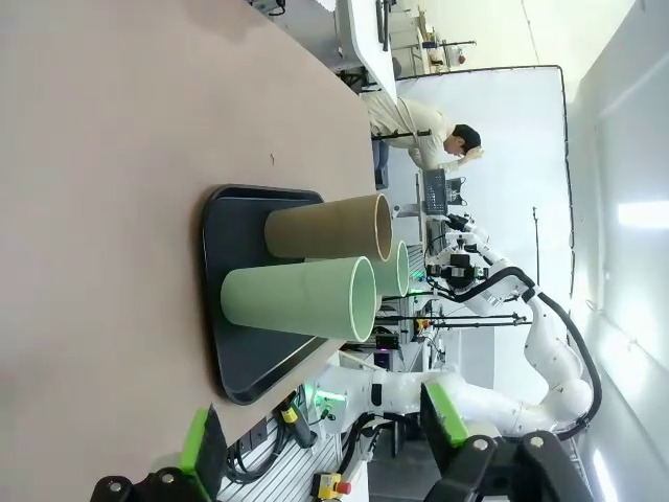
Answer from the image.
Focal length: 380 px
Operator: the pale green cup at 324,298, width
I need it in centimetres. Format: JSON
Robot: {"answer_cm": 7.0}
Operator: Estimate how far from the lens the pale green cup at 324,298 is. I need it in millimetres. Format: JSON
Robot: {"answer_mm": 357}
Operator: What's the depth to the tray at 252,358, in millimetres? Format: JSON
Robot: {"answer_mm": 456}
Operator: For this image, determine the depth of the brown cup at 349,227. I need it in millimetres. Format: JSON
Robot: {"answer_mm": 443}
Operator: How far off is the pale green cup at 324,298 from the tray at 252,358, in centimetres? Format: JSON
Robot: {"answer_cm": 16.0}
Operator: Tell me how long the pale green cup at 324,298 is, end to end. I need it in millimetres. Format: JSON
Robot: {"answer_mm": 171}
